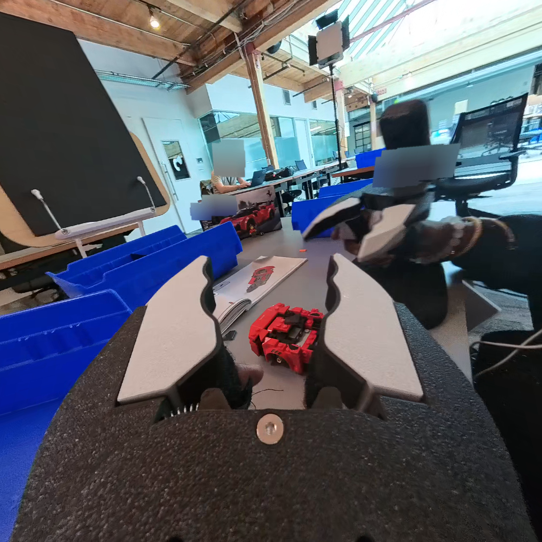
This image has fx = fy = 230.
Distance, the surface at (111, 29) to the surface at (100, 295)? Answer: 5.258 m
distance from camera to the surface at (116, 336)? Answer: 0.077 m
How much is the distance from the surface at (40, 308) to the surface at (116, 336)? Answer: 0.219 m
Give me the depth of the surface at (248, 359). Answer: 0.248 m
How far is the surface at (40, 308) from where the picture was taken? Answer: 0.217 m
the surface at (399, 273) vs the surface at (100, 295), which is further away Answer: The surface at (399, 273)
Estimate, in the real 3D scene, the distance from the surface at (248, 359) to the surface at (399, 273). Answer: 0.225 m
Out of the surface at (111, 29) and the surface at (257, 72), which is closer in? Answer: The surface at (111, 29)
